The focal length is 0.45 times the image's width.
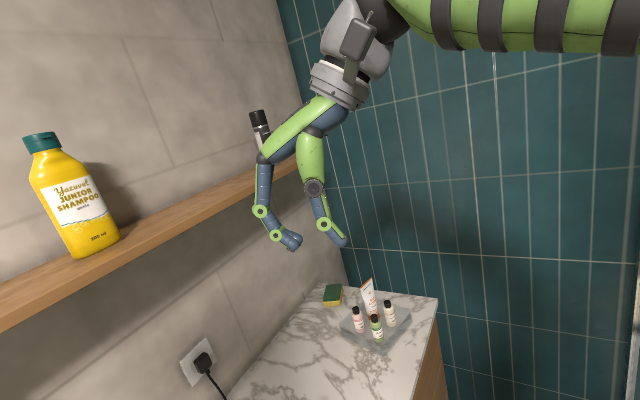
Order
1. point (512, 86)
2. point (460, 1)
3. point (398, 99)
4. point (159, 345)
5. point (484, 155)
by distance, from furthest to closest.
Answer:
1. point (398, 99)
2. point (484, 155)
3. point (512, 86)
4. point (159, 345)
5. point (460, 1)

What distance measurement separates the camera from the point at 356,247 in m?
1.368

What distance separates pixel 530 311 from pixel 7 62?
1558 millimetres

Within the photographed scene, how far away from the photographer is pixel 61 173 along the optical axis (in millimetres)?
468

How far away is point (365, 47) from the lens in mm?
218

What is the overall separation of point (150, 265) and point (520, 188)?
1.078m

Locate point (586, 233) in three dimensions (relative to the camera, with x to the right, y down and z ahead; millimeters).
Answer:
(812, 102, 904)

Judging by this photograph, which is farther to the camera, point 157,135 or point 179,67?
point 179,67

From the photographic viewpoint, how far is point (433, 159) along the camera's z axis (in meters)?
1.043

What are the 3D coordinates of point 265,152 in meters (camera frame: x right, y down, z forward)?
(-0.057, -0.050, 0.310)

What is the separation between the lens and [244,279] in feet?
3.017

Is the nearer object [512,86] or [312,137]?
[312,137]

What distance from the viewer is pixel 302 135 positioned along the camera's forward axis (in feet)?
0.974

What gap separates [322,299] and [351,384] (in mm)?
385

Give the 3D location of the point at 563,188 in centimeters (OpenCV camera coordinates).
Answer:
(72.9, -3.4, 88.9)

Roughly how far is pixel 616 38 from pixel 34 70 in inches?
30.74

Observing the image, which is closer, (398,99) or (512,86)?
(512,86)

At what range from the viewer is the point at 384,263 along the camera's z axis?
1325mm

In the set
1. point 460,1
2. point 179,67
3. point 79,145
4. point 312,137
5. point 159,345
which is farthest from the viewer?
point 179,67

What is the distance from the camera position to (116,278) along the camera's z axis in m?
0.626

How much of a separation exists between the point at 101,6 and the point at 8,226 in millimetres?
472

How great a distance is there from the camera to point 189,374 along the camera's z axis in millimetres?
744

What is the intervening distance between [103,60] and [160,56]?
13.4 centimetres
